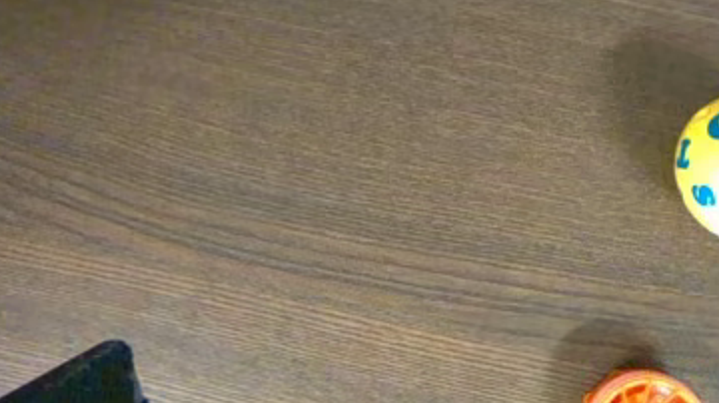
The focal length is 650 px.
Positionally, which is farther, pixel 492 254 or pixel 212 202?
pixel 212 202

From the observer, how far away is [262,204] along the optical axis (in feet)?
1.068

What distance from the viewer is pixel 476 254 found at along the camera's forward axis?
306 millimetres

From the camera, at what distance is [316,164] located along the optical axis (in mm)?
323

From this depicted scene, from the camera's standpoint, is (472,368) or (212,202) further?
(212,202)

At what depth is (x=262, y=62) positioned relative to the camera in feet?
1.097

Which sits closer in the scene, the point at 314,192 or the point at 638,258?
the point at 638,258

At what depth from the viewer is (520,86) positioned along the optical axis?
0.312 m

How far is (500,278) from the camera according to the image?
30.2 cm

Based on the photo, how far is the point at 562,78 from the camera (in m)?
0.308

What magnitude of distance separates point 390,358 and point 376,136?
0.344 feet

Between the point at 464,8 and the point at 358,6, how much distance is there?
5.4cm

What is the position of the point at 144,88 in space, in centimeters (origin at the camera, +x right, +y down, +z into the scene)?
(-10.7, -5.8, 34.3)

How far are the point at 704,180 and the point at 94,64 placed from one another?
29.8 centimetres

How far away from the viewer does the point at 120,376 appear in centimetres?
9.9

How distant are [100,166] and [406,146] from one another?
152mm

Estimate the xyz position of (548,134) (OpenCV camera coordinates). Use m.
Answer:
(0.092, -0.032, 0.306)

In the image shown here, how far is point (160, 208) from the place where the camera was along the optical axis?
1.094ft

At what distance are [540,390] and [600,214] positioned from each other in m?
0.085

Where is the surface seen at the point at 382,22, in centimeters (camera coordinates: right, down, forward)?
(1.2, -9.1, 32.7)

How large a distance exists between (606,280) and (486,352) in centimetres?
6.5
